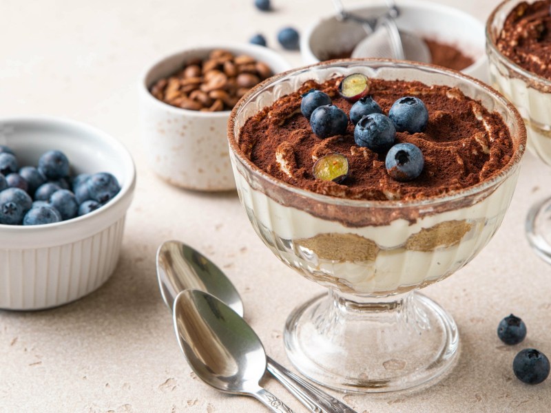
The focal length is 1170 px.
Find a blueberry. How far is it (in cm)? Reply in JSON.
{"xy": [375, 133], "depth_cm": 39.9}
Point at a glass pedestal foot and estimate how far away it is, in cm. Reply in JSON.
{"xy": [372, 342], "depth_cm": 44.8}
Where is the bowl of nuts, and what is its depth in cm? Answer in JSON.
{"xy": [199, 110], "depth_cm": 53.5}
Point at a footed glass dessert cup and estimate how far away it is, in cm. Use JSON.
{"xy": [371, 247], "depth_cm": 38.4}
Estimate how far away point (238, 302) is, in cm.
46.4
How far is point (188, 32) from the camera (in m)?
0.674
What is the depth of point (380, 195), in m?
0.386
